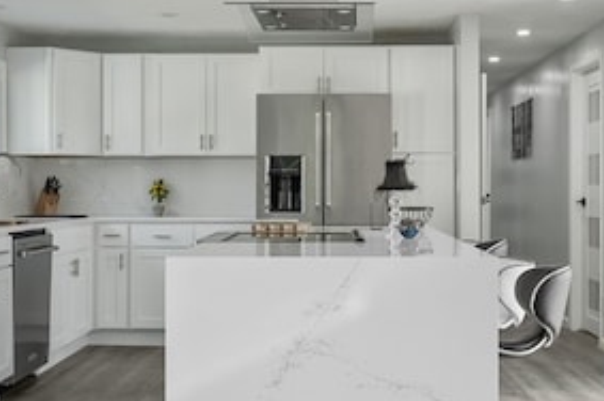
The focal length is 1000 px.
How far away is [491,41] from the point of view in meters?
8.00

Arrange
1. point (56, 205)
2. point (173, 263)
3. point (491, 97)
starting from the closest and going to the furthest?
point (173, 263)
point (56, 205)
point (491, 97)

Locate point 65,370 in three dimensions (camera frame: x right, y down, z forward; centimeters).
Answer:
(-150, 108, 631)

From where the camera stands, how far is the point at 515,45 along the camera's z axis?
8198 millimetres

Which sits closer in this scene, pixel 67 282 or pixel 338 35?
pixel 338 35

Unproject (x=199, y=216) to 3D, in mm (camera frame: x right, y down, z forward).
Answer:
(-789, 125, 7683)

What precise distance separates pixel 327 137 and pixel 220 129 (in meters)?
1.00

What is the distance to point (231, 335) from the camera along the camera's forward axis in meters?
3.06

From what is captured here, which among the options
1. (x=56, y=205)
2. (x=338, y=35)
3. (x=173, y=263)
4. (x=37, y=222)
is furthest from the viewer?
(x=56, y=205)

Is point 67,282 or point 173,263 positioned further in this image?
point 67,282

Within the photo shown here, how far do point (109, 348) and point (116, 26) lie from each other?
92.0 inches

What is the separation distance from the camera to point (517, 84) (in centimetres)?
1061

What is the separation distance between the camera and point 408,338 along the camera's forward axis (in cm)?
305

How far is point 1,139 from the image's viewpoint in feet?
23.4

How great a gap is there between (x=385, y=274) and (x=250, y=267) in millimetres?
414

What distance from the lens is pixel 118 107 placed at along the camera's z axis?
7.45 m

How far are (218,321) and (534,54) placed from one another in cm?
636

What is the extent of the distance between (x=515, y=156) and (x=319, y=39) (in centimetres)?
612

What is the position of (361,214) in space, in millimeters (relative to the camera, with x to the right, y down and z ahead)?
(406, 95, 6749)

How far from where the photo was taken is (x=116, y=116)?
7456mm

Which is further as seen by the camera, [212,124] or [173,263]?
[212,124]

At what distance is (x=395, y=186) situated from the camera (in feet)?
14.5

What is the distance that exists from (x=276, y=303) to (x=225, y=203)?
4.74 m
